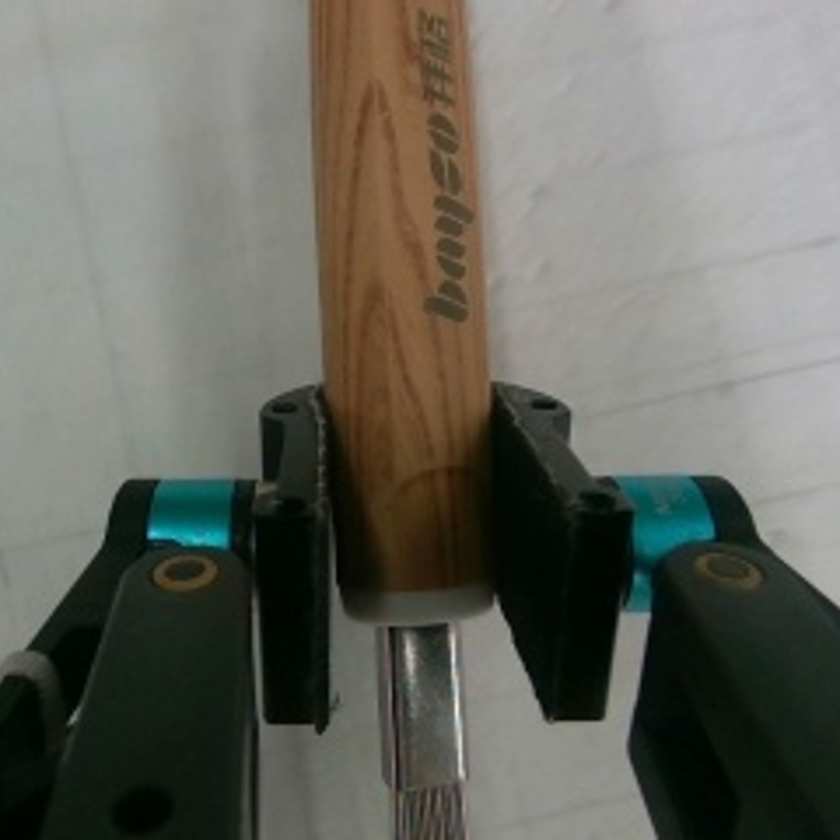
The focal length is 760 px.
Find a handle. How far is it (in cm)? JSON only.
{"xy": [393, 92], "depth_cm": 8.3}
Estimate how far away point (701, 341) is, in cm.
12.2
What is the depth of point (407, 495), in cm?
7.9
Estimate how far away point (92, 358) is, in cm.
11.9
